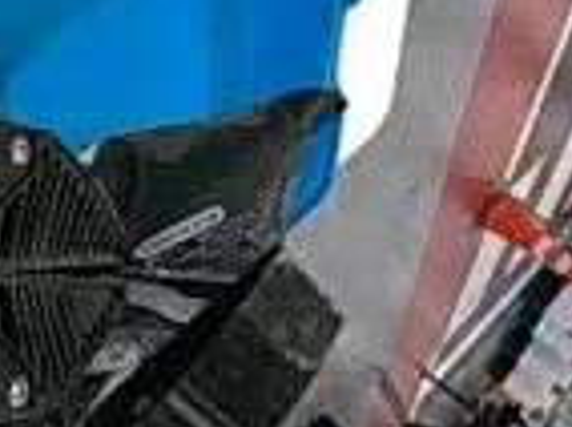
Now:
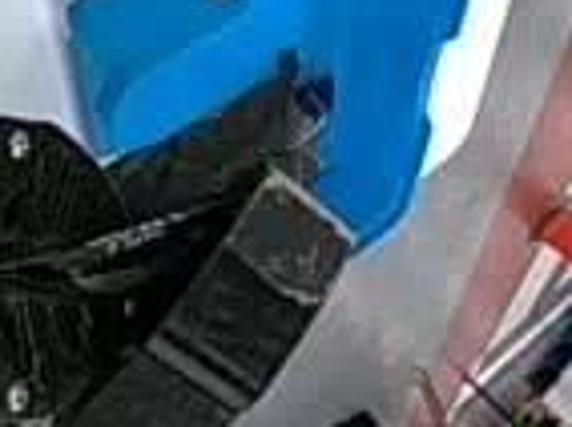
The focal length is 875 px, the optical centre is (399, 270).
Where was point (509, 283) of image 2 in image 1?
[458, 274]
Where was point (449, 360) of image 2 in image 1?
[405, 356]
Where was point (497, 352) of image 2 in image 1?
[453, 343]
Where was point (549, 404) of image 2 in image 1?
[510, 391]
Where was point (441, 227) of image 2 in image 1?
[383, 223]
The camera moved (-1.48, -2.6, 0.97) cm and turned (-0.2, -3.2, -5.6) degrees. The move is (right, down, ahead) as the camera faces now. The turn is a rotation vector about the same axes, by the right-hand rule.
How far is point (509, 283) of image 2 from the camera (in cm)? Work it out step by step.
In image 1: (458, 274)
Lens distortion: small
With the camera's turn undone = (458, 274) rotated by (0.2, 3.2, 5.6) degrees = (507, 279)
Disparity in y = 279 - 283 = -4 px, too small to triangulate
Depth ≈ 541.3 cm
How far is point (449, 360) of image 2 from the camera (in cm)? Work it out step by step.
In image 1: (405, 356)
Lens distortion: small
With the camera's turn undone = (405, 356) rotated by (0.2, 3.2, 5.6) degrees = (446, 356)
Disparity in y = 356 - 360 = -4 px, too small to triangulate
Depth ≈ 572.8 cm
